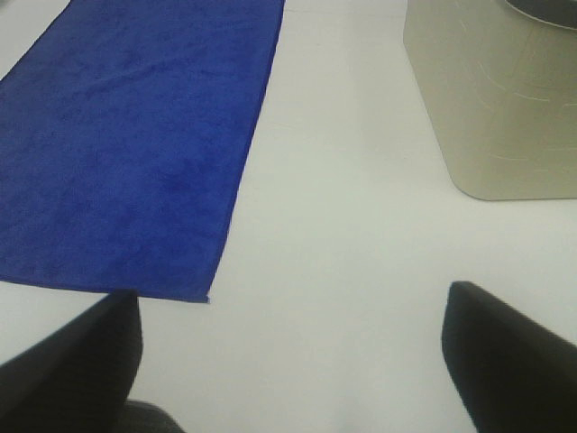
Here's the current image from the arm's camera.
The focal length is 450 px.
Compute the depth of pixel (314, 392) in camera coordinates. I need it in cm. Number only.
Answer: 33.5
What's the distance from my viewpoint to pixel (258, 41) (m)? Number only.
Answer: 0.618
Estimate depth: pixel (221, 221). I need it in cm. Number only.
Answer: 43.1
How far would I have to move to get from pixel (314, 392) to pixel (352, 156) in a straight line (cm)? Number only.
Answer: 24.9
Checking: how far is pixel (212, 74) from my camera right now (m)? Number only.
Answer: 0.568
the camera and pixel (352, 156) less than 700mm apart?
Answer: yes
